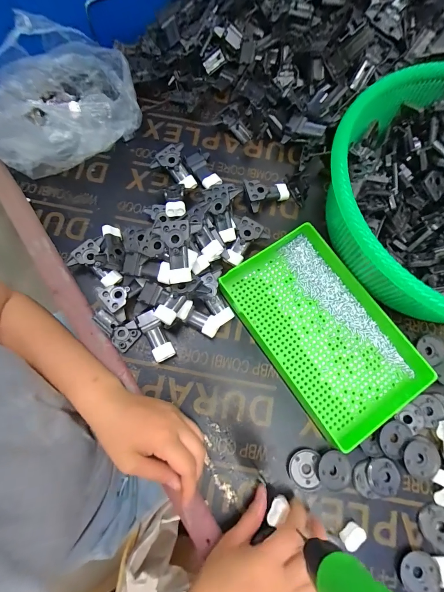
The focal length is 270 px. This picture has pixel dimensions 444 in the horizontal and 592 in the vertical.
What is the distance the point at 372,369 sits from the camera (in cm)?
35.1

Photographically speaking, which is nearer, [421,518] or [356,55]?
[421,518]

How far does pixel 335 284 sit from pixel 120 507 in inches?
18.34

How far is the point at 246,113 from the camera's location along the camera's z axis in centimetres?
47.0

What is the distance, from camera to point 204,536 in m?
0.28

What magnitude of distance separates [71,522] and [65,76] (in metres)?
0.59

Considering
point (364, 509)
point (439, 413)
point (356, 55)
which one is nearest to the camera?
point (364, 509)

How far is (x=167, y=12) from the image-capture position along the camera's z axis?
0.48 m

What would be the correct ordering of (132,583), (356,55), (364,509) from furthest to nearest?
1. (132,583)
2. (356,55)
3. (364,509)

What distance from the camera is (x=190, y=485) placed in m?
0.25

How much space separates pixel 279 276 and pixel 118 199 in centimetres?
26.6

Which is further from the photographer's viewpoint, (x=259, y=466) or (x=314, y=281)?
(x=314, y=281)

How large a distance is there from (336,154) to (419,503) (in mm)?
411

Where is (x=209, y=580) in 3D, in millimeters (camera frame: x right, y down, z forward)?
(-12, 275, 246)

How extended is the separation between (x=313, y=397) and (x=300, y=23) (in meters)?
0.56

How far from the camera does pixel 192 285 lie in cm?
32.4

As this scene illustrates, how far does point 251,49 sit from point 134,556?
2.947 feet

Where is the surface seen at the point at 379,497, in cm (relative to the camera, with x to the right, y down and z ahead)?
(18.3, 23.7, 31.3)

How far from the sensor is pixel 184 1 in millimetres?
493

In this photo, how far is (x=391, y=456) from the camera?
32.6 cm

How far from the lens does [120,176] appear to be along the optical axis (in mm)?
443

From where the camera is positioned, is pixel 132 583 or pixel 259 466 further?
pixel 132 583

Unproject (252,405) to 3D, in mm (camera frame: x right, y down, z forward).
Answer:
(38, 138, 335)
